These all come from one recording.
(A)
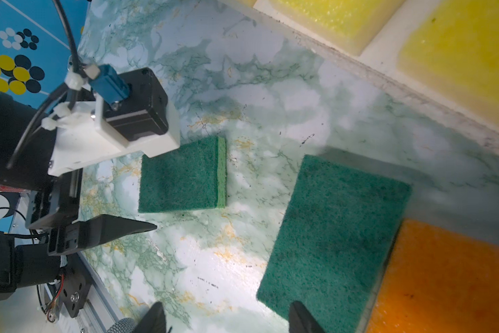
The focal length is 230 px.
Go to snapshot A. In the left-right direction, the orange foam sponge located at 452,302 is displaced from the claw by 12.2 centimeters right.
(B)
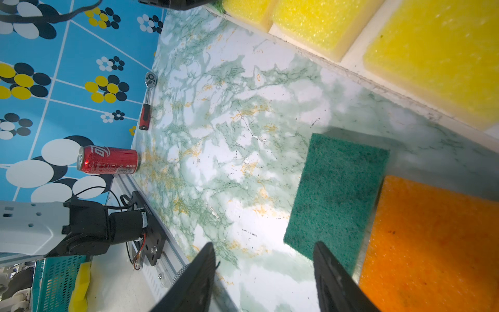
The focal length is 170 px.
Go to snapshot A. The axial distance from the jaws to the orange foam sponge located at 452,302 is 1.9 centimeters.
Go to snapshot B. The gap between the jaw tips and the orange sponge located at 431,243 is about 12.4 centimeters.
